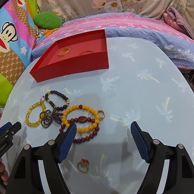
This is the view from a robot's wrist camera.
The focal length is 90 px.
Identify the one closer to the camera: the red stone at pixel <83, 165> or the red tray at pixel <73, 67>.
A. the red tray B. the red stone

B.

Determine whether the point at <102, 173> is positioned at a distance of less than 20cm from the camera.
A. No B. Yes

B.

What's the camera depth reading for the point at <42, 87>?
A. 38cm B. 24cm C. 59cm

B.

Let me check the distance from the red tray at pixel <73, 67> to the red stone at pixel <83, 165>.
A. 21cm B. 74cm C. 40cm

A.

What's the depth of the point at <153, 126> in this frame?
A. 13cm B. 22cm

A.

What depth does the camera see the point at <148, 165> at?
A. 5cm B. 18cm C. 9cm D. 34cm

C.

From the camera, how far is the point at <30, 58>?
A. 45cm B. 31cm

A.

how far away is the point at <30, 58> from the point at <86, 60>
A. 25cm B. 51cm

B.

